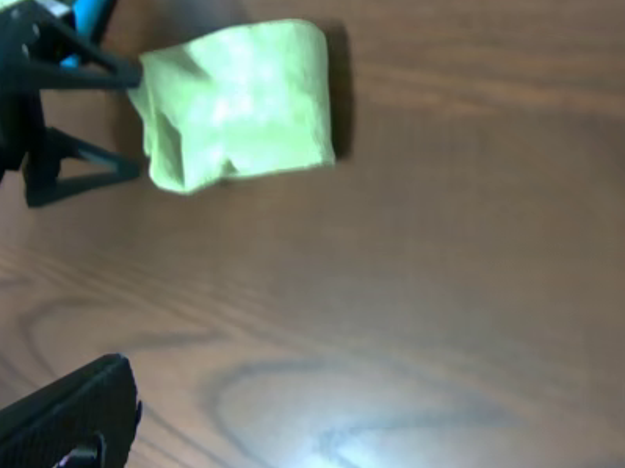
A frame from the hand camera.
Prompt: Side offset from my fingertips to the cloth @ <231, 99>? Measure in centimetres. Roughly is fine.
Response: left: 11

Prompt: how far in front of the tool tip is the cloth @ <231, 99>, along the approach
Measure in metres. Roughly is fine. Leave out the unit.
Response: 0.29

